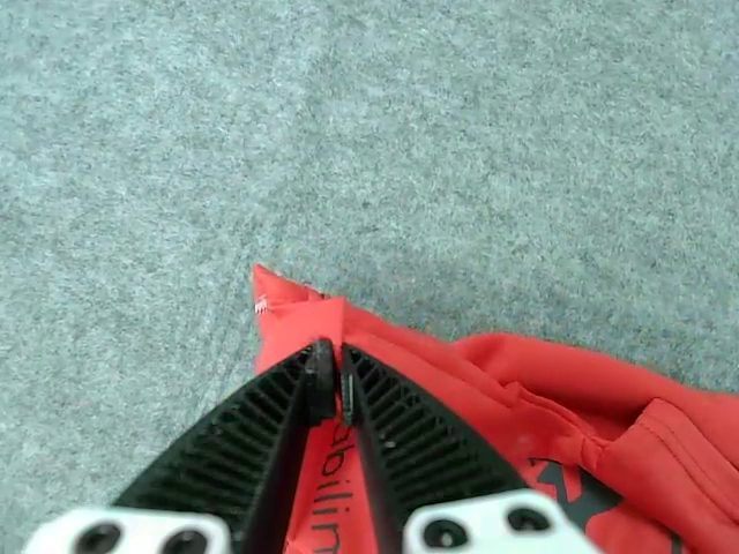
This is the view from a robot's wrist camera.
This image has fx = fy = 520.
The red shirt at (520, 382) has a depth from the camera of 7.7in.
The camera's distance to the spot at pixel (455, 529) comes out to 2.9in.
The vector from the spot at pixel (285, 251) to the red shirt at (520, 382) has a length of 5.2in.
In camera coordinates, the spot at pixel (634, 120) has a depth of 11.7in.
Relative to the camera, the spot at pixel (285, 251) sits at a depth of 10.6in.
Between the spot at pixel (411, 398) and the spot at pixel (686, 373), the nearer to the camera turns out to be the spot at pixel (411, 398).
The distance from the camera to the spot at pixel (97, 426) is 9.6in.
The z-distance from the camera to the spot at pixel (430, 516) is 2.9in.
